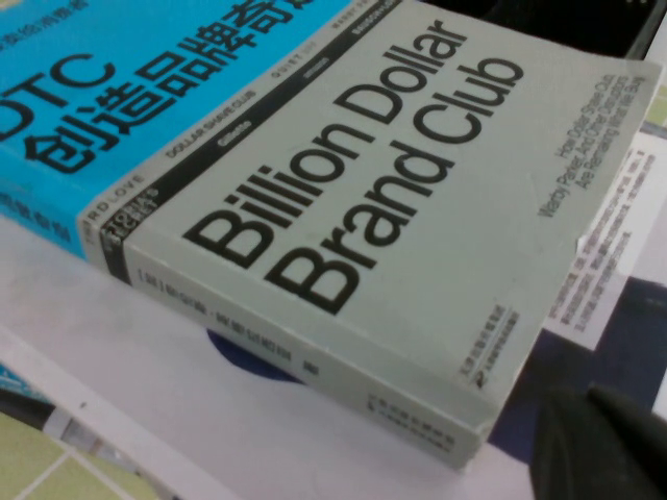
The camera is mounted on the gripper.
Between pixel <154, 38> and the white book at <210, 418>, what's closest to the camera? The white book at <210, 418>
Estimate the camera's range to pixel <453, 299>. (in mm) About 161 mm
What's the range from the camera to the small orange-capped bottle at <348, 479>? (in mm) I don't see any small orange-capped bottle in this image.
